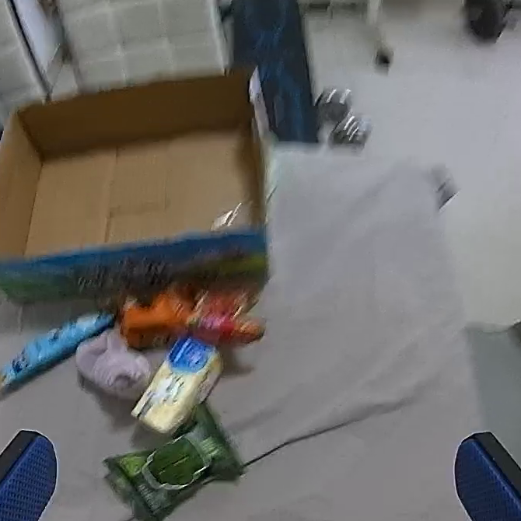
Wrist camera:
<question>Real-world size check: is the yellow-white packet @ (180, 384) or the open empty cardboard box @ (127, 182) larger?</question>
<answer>the open empty cardboard box</answer>
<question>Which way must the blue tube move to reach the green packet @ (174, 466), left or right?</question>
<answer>right</answer>
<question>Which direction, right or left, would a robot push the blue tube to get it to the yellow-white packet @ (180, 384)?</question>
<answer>right</answer>
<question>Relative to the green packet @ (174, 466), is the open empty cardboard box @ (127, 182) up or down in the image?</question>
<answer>up</answer>
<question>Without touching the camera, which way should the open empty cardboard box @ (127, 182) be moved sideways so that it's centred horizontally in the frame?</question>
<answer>right</answer>
